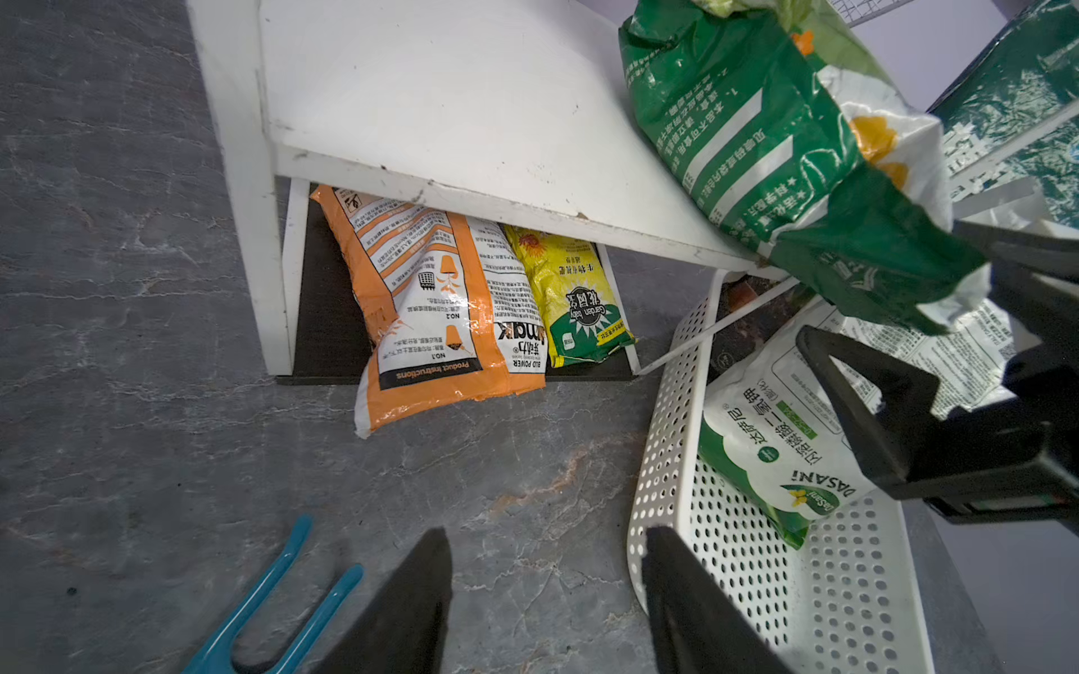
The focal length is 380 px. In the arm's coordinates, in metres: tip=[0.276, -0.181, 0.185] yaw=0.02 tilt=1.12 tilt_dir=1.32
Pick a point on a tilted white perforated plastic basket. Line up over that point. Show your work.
Tilted white perforated plastic basket: pixel (672, 409)
Where the gripper would land: (404, 578)
Offset right in the picture ≈ 0.186 m
Offset up in the picture ≈ 0.114 m
Picture right, in the arm's axes = (cos(yaw), sin(yaw)) = (cos(0.02), sin(0.02)) = (1.000, 0.020)
Picture up, in the arm's axes = (-sin(yaw), cos(yaw)) = (-0.020, 1.000)
Move = offset right × picture right + offset up × picture up = 0.186 × (1.000, 0.020) + 0.114 × (-0.020, 1.000) = (0.184, 0.118) m
New position = tip + move = (0.276, -0.181) + (0.184, 0.118) = (0.460, -0.063) m
Distance to move = √(0.184² + 0.118²) = 0.219 m
Lined up before the move (within 0.02 m)? 0.219 ≥ 0.02, so no
